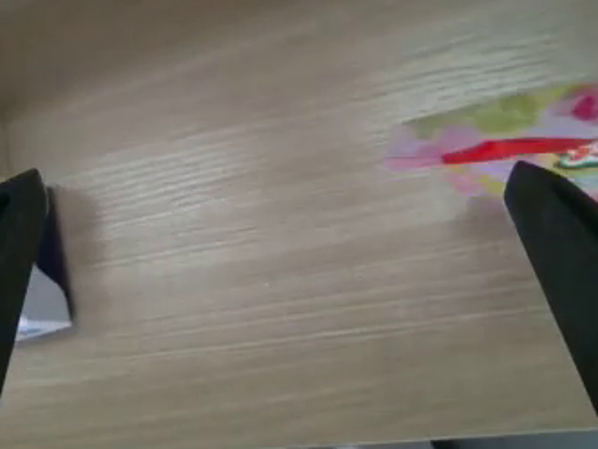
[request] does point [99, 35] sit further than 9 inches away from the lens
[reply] yes
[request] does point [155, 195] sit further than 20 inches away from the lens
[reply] no
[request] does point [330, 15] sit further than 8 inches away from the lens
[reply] yes
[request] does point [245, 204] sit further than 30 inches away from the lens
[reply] no
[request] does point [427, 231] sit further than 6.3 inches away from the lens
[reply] yes
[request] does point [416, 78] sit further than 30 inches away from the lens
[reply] no
